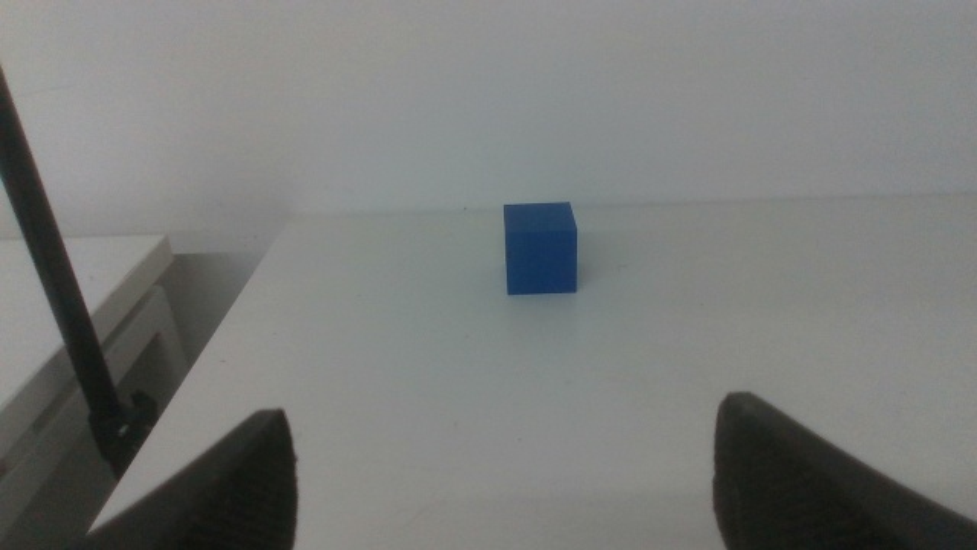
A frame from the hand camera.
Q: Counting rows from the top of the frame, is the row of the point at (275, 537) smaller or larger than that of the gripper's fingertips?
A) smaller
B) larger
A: B)
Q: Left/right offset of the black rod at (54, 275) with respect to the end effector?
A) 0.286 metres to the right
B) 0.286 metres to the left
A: B)
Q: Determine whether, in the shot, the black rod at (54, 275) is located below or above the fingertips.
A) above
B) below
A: A)
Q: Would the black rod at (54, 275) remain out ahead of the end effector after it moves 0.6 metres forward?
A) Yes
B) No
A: B)
